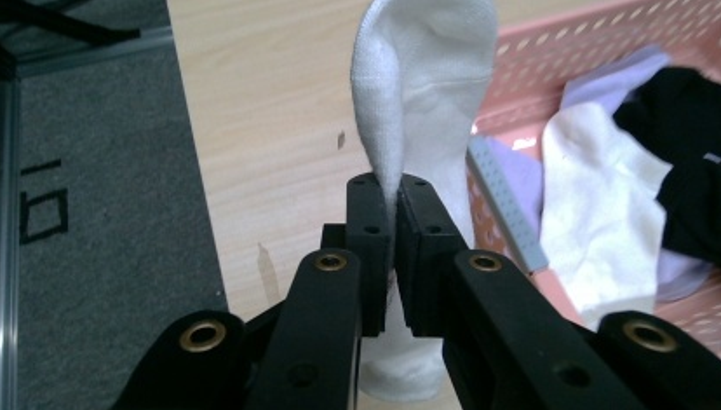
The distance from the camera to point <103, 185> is 0.992 m.
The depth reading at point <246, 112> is 0.312 m.
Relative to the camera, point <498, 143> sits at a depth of 0.293 m.
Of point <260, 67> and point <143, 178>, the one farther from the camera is point <143, 178>.
